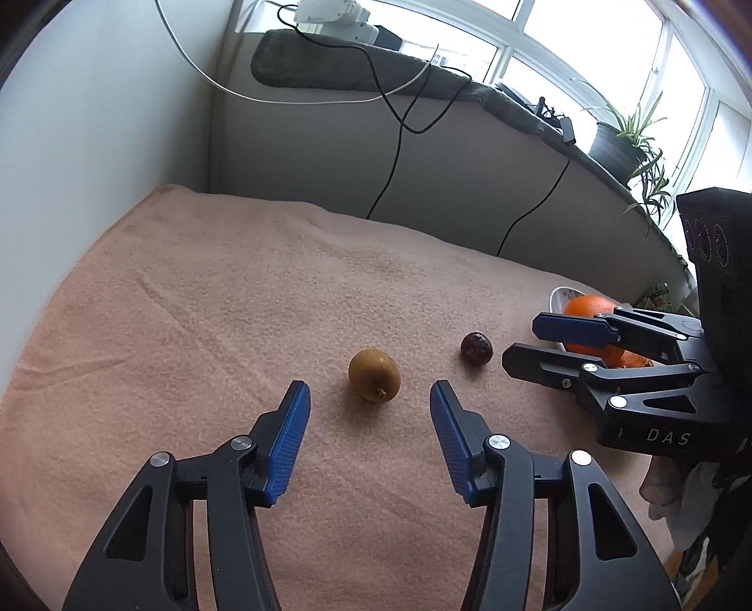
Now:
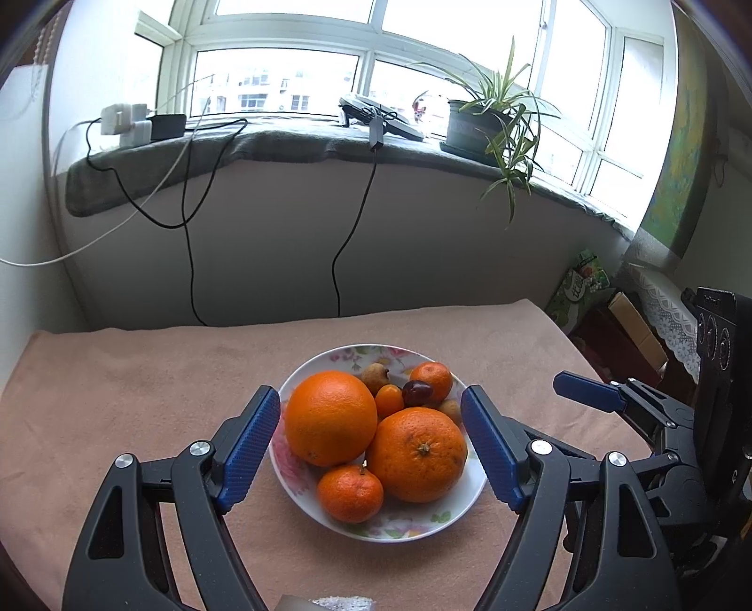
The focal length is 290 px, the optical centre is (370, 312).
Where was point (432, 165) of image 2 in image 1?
[598, 174]
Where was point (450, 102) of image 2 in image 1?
[599, 123]
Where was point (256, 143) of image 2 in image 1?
[489, 95]
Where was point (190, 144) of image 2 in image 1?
[429, 68]
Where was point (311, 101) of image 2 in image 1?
hidden
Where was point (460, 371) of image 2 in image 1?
hidden
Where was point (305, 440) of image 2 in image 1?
hidden
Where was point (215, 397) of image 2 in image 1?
[474, 301]
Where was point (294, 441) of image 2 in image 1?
hidden
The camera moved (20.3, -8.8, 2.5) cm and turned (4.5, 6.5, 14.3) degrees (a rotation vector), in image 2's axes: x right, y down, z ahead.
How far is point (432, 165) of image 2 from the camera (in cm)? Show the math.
Same point in image 1: (598, 174)
Lens distortion: too large to triangulate
Depth by eye ≈ 40.7 cm
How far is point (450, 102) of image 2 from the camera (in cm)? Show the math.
Same point in image 1: (599, 123)
Lens distortion: too large to triangulate
Depth by eye ≈ 46.3 cm
